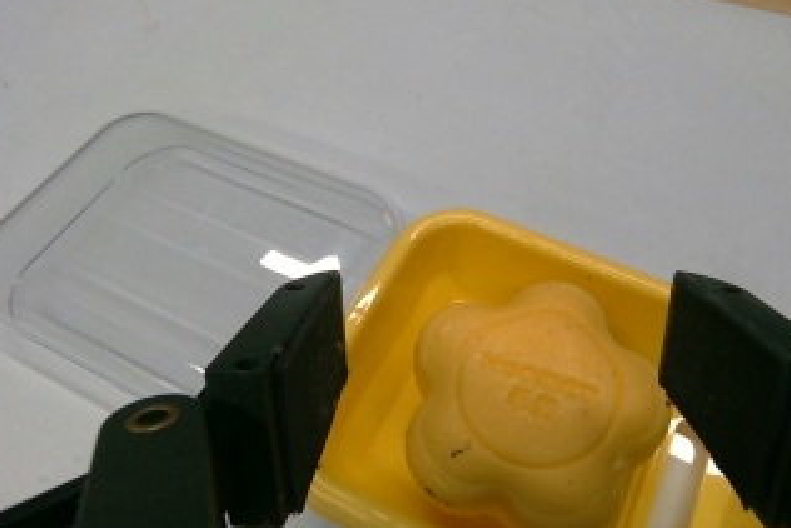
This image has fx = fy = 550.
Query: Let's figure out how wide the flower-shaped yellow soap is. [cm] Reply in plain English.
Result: I'd put it at 5.9 cm.
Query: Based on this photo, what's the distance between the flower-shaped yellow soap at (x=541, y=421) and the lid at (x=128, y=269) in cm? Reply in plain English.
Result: They're about 16.4 cm apart.
